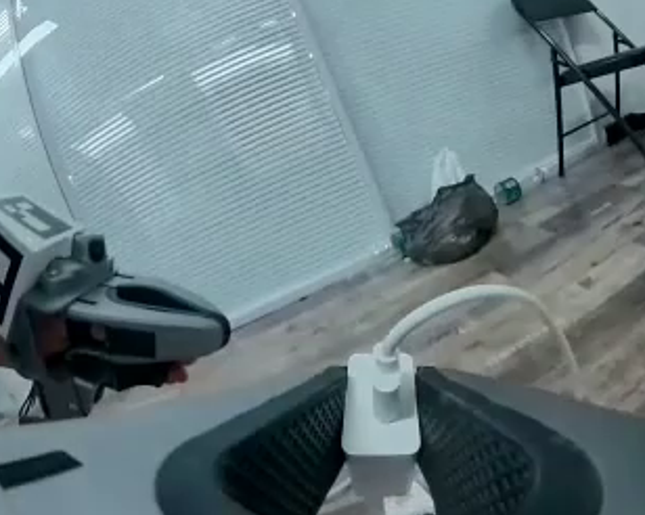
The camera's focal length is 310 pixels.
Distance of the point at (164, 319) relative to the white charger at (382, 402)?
Best guess: 16.3 cm.
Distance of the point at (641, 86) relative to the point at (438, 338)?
Best guess: 158.8 cm.
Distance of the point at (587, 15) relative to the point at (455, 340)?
Best guess: 156.3 cm.
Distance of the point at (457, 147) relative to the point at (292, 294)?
Best guess: 86.8 cm.
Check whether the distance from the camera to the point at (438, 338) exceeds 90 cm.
no
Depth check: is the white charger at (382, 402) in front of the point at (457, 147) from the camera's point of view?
yes
